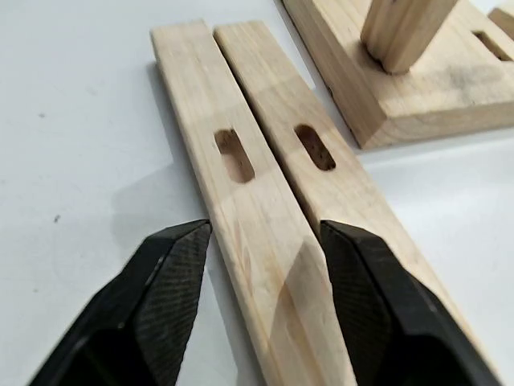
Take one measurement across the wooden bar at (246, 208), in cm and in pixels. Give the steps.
Real span ≈ 3.6 cm
Opposite edges: (212, 220), (292, 193)
Span in pixels = √((292 - 212)² + (220 - 193)²) = 84 px
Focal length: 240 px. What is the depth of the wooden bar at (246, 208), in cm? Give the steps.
Depth = focal length · real span / span in pixels = 240 · 3.6 / 84 = 10.3 cm
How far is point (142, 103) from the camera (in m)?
0.14
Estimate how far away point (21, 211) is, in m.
0.11
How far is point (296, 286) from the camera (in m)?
0.09
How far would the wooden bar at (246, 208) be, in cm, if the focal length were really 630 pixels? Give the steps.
Depth = focal length · real span / span in pixels = 630 · 3.6 / 84 = 27.0 cm
